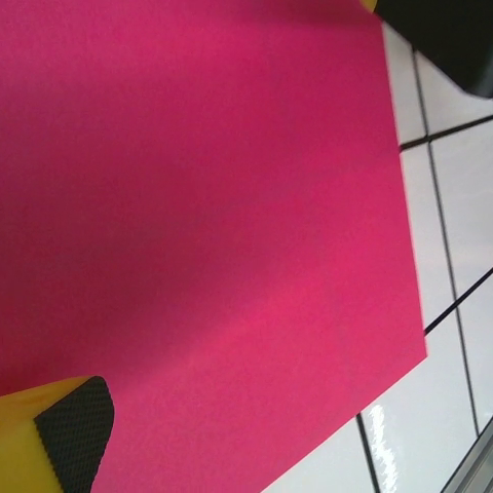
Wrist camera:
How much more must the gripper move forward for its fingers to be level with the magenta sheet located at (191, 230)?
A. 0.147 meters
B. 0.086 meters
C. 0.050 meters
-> C. 0.050 meters
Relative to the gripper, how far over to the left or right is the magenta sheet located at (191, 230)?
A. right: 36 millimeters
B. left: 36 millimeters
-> B. left: 36 millimeters
